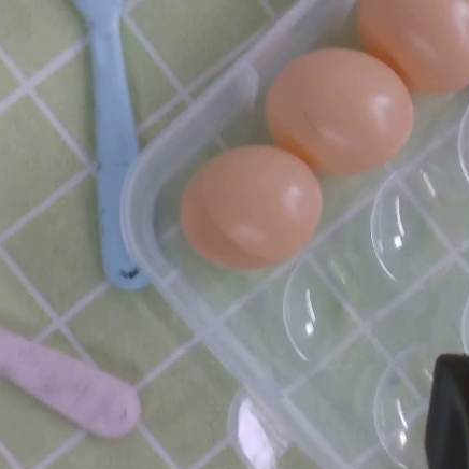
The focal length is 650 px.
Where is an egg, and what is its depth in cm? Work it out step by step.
Position in the image: (339, 107)
Opposite edges: (282, 73), (400, 149)
Size in pixels = √((400 − 282)² + (149 − 73)²) = 140 px
Physical size ≈ 4.9 cm
Depth = focal length × physical size / size in pixels = 650 × 4.9 / 140 = 22.8 cm
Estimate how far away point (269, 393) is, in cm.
26.8
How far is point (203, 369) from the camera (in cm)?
26.7
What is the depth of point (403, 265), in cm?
26.7
